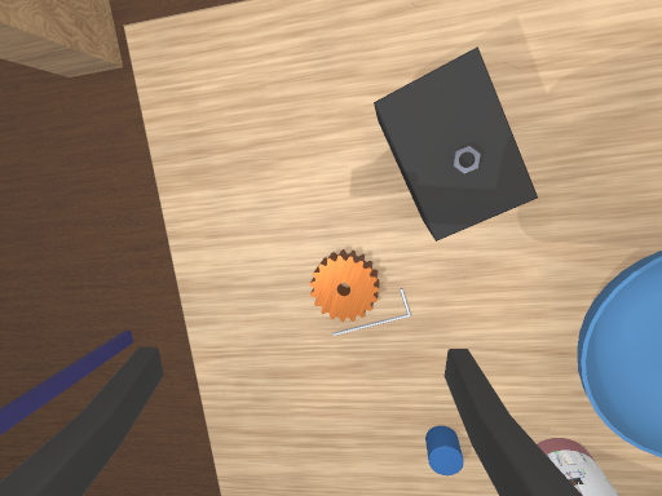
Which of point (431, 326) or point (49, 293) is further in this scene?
point (49, 293)

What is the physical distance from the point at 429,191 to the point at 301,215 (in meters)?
0.135

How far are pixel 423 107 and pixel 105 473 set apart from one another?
2110 millimetres

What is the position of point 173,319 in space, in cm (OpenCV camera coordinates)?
(-61.0, 27.8, 143.8)

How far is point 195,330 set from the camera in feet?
1.183

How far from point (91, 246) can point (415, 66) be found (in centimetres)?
151.2

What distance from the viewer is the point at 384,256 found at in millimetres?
317

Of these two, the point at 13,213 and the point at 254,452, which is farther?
the point at 13,213

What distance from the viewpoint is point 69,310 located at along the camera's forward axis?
4.926ft

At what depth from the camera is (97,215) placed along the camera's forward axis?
1388 mm

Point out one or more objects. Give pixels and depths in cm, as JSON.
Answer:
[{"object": "box", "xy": [450, 127], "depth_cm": 20.4}, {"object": "nut", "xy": [473, 159], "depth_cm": 20.3}, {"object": "gear", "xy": [341, 295], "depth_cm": 30.7}, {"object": "hex key", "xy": [380, 322], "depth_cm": 32.8}, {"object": "cylinder", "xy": [444, 451], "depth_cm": 31.7}]

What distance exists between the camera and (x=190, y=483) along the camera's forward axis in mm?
1603

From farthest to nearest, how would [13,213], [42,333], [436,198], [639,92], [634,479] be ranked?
[42,333] > [13,213] > [634,479] > [639,92] > [436,198]

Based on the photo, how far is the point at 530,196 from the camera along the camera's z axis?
8.10 inches

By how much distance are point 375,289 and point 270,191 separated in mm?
122

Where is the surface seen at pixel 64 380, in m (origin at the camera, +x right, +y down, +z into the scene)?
(-0.842, 0.418, 1.168)

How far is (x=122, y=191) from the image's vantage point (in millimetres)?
1353

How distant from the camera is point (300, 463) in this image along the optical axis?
0.376m
